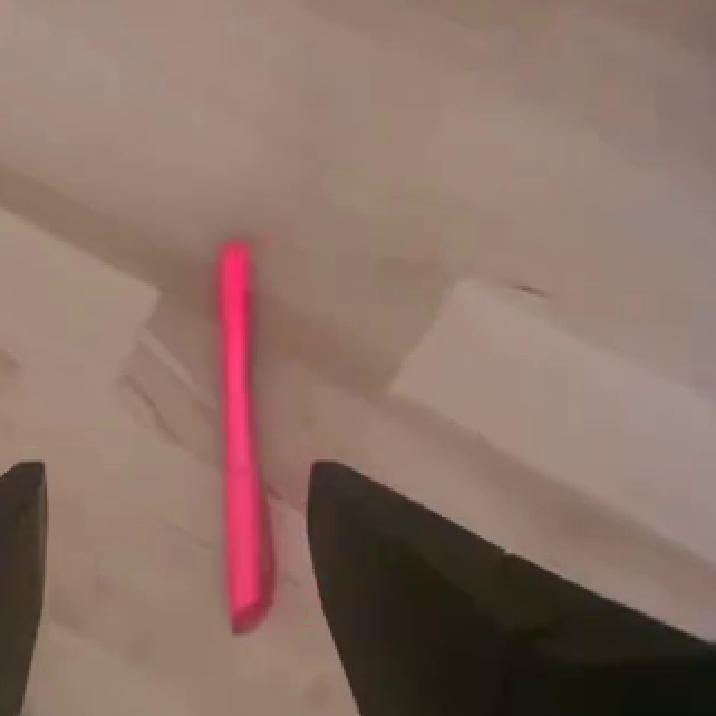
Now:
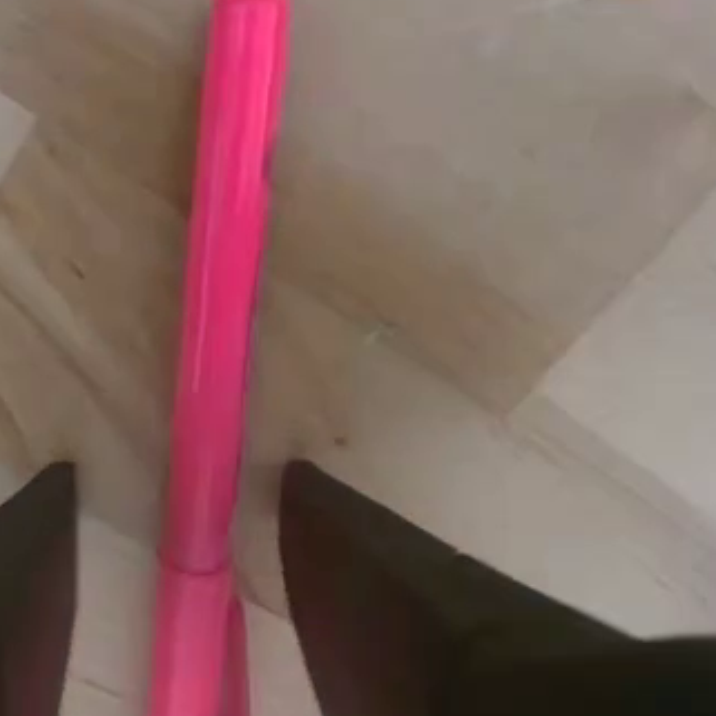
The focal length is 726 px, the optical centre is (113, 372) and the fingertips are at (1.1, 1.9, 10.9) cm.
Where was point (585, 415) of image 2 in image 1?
[416, 397]
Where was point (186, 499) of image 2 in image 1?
[231, 441]
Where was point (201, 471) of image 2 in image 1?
[236, 428]
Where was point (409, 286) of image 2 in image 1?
[325, 350]
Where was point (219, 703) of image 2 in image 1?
[255, 543]
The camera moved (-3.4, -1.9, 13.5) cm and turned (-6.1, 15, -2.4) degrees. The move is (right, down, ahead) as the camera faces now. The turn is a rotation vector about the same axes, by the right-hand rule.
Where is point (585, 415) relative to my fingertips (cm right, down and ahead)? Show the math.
Match in image 1: (416, 397)
Lens distortion: small
Corrected for the turn = (416, 397) rotated by (6.1, -15, 2.4) degrees = (211, 328)
Parallax in x = 211 - 585 = -374 px
Pixels from centre = 211 - 113 = 98 px
Depth = (focal length * move right - pixels from centre * move ahead) / parallax = (726 * (-3.4) - 98 * 13.5) / (-374) = (-2468.4 - 1323) / (-374) = -3791.4 / (-374) = 10.1 cm
Right of the camera = (x - centre x) * depth / focal length = (585 - 113) * 10.1 / 726 = 6.6 cm
Down from the camera = (y - centre y) * depth / focal length = (415 - 372) * 10.1 / 726 = 0.6 cm
Offset = (right, down, depth) - fingertips = (6.6, 0.6, 10.1) - (1.1, 1.9, 10.9) = (5.5, -1.3, -0.8) cm
Is that point where the fingertips would close? no
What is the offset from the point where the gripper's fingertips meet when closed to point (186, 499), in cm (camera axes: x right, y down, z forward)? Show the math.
Match in image 1: (231, 441)
Lens distortion: small
Corrected for the turn = (231, 441) rotated by (6.1, -15, 2.4) degrees = (38, 364)
Parallax in x = 38 - 186 = -148 px
Pixels from centre = 38 - 113 = -75 px
Depth = (focal length * move right - pixels from centre * move ahead) / parallax = (726 * (-3.4) - (-75) * 13.5) / (-148) = (-2468.4 - (-1012.5)) / (-148) = -1455.9 / (-148) = 9.8 cm
Right of the camera = (x - centre x) * depth / focal length = (186 - 113) * 9.8 / 726 = 1.0 cm
Down from the camera = (y - centre y) * depth / focal length = (499 - 372) * 9.8 / 726 = 1.7 cm
Offset = (right, down, depth) - fingertips = (1.0, 1.7, 9.8) - (1.1, 1.9, 10.9) = (-0.1, -0.2, -1.1) cm
Is that point where the fingertips would close? yes
